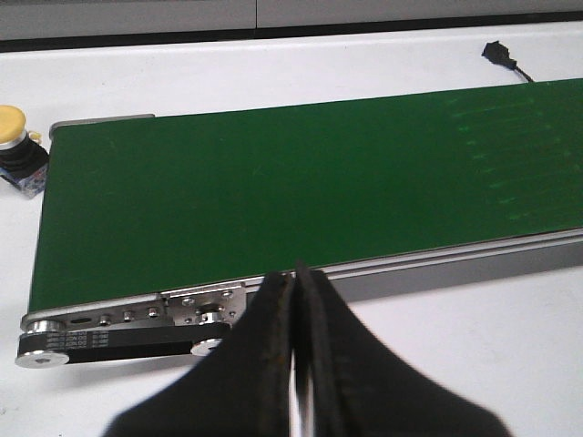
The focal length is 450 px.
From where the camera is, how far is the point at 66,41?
508mm

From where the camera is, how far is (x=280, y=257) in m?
0.295

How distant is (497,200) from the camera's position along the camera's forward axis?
0.332 metres

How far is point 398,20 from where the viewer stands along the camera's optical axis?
0.560 metres

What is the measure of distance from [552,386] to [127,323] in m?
0.304

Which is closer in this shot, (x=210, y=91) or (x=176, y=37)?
(x=210, y=91)

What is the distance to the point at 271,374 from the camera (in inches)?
2.79

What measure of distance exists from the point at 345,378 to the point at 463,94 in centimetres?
37.5

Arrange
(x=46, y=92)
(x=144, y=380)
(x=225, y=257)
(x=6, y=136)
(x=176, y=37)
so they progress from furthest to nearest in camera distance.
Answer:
(x=176, y=37), (x=46, y=92), (x=6, y=136), (x=144, y=380), (x=225, y=257)

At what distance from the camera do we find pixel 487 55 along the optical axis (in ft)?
1.761

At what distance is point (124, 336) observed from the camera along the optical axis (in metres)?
0.271

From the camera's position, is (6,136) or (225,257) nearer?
(225,257)

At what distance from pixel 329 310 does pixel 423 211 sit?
0.244 meters

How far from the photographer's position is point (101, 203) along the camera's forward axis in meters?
0.311

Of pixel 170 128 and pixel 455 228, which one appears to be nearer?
pixel 455 228

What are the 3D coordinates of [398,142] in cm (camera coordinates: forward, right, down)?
(35.8, 8.5, -4.5)

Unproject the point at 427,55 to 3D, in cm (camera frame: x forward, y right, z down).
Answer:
(53.7, 16.2, -17.1)

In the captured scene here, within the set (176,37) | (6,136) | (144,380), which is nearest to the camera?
(144,380)

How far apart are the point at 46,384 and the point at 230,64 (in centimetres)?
35.7

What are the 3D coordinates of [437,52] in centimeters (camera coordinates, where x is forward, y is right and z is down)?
(54.1, 17.5, -17.6)

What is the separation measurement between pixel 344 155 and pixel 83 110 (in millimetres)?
278

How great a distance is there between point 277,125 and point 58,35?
31.1 centimetres

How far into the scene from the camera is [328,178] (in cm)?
33.4
